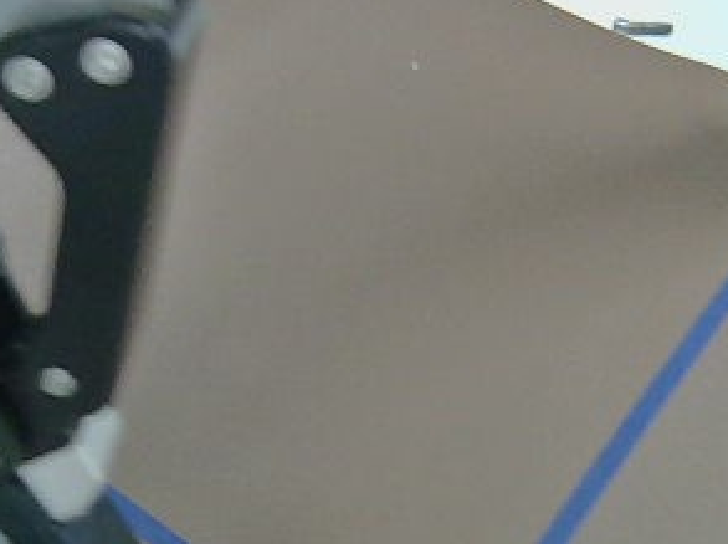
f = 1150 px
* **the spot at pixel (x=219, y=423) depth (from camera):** 490 millimetres
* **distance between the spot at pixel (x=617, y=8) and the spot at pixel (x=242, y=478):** 538 millimetres
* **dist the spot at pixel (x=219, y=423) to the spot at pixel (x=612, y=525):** 168 millimetres
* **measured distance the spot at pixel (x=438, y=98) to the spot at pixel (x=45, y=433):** 508 millimetres
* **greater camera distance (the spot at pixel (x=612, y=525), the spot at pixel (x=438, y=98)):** the spot at pixel (x=438, y=98)
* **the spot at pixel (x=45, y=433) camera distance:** 152 millimetres
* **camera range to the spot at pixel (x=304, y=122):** 618 millimetres
